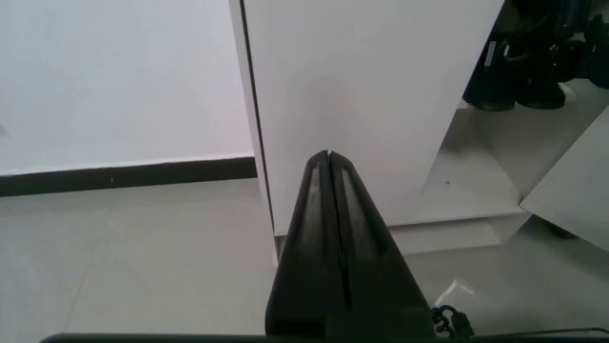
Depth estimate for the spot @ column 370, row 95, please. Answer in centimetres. 38.2 cm
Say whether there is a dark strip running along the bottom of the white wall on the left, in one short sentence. Yes, a dark strip runs along the bottom of the wall.
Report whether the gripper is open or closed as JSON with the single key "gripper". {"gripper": "closed"}
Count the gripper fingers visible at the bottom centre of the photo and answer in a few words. Two fingers
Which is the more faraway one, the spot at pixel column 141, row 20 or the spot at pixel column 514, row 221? the spot at pixel column 514, row 221
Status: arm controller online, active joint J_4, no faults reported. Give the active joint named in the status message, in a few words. J_4
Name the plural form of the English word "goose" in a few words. Geese
